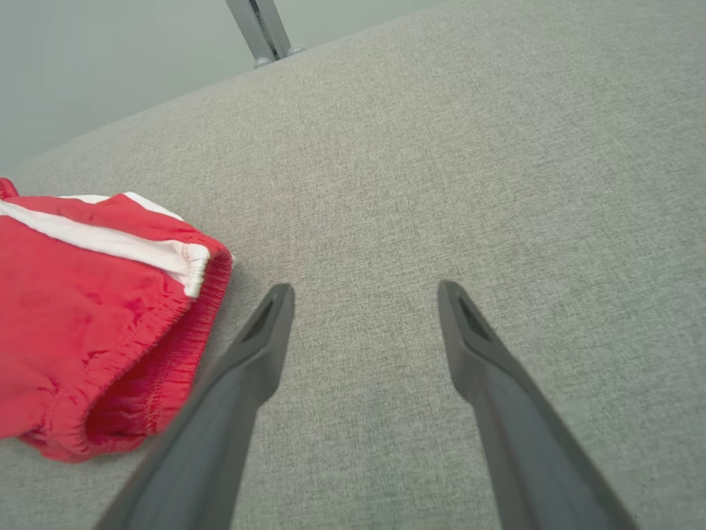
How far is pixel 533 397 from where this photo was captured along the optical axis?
2.73 inches

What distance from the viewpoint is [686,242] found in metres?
0.155

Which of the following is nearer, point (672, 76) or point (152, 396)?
point (152, 396)

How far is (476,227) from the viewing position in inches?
7.25

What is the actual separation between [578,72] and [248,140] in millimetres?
234

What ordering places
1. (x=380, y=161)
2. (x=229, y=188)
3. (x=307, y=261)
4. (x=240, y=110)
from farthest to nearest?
(x=240, y=110) > (x=229, y=188) > (x=380, y=161) > (x=307, y=261)

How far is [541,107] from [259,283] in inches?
7.85

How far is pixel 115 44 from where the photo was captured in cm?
65.3

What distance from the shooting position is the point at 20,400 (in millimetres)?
150

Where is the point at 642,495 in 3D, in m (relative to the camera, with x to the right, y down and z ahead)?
(0.099, 0.079, 0.120)

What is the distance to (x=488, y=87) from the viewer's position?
0.244m

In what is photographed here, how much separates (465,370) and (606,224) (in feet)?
0.438

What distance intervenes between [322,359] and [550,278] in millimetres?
109

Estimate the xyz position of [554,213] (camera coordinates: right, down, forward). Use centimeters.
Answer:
(10.0, -2.5, 17.8)

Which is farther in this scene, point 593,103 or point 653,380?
point 593,103

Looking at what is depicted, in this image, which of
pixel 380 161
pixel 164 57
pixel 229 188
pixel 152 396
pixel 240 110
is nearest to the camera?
pixel 152 396

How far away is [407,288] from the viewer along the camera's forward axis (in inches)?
6.94

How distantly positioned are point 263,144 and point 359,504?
9.23 inches

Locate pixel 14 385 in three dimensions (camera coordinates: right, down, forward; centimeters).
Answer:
(-14.6, 5.2, 15.0)

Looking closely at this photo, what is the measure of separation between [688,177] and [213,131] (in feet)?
1.044

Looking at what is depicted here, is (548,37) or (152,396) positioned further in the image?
(548,37)

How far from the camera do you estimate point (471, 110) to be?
0.234 meters

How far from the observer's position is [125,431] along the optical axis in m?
0.159
